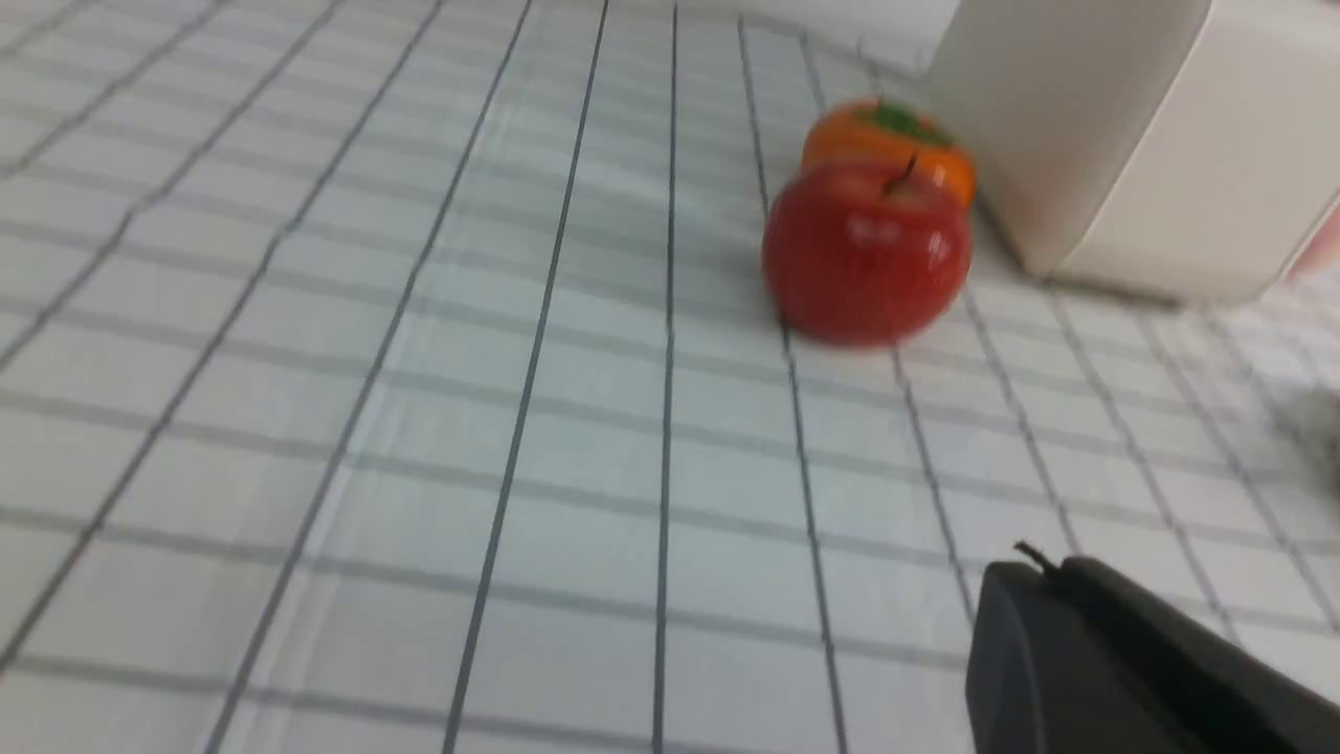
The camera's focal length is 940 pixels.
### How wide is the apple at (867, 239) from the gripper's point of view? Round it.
roughly 8 centimeters

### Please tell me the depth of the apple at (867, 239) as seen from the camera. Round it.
roughly 34 centimeters

